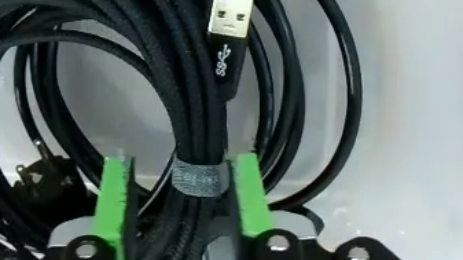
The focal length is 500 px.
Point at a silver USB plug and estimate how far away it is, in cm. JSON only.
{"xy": [227, 17], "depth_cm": 17.5}
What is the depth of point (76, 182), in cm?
24.4
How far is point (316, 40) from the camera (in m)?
0.226
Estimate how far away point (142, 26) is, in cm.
17.0
